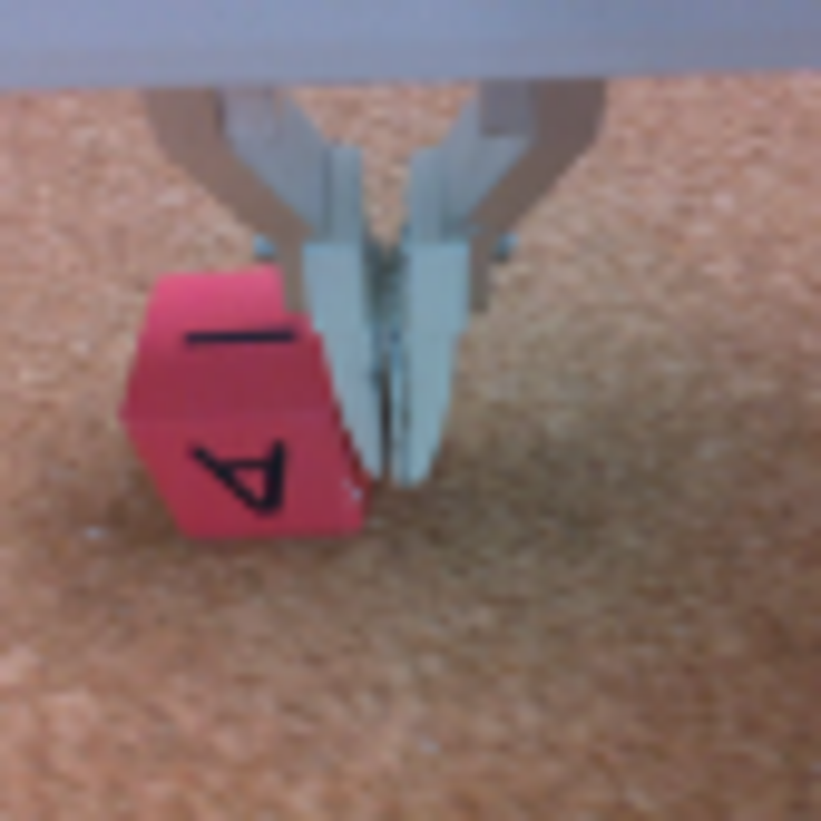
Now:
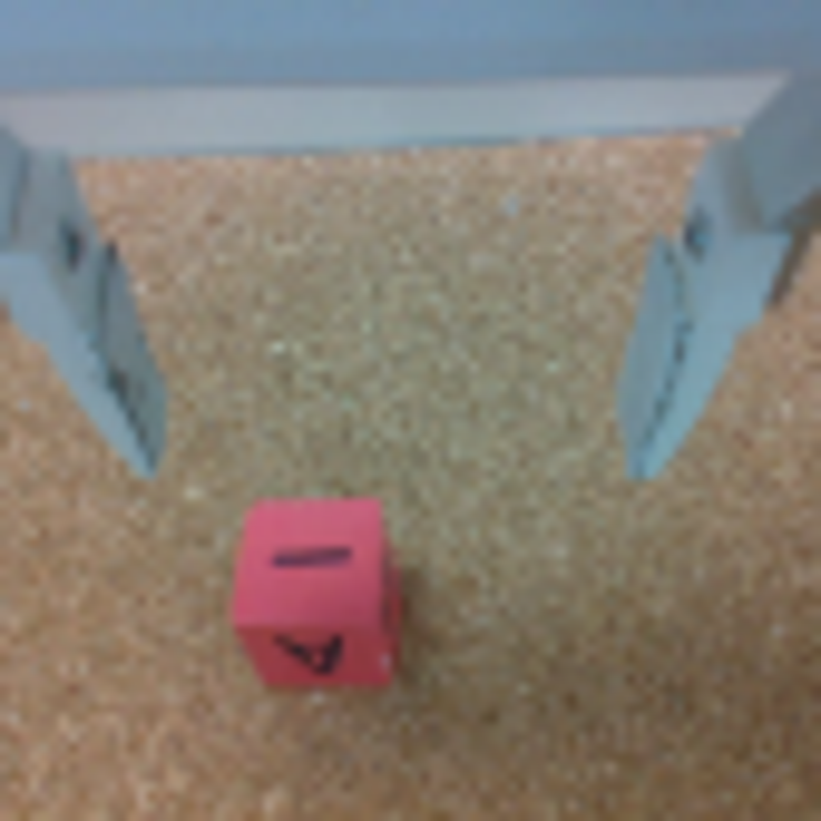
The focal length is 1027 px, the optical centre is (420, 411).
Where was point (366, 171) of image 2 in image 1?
out of view
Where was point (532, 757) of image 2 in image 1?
[376, 604]
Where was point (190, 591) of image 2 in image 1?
out of view
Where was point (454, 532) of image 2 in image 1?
hidden
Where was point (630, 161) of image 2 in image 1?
out of view
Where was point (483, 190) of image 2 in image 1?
out of view
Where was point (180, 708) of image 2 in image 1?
out of view
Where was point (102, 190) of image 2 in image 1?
out of view
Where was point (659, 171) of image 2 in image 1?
out of view
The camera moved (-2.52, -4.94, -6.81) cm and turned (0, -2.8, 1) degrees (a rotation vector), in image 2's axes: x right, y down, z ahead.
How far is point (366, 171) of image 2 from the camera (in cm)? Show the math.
Match in image 1: out of view, so can't triangulate
Estimated depth ≈ 38.8 cm
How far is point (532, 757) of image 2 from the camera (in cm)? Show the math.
Match in image 1: (376, 604)
Lens distortion: small
With the camera's turn undone = (376, 604) rotated by (0, 2.8, -1) degrees = (430, 604)
Disparity in y = 604 - 757 = -153 px
Pixels from centre = 604 - 411 = 193 px
Depth = (focal length · move down - pixels from centre · move ahead) / disparity = (1027 · (-4.94) - 193 · (-6.81)) / (-153) = (-5073.38 - (-1314.33)) / (-153) = -3759.05 / (-153) = 24.6 cm
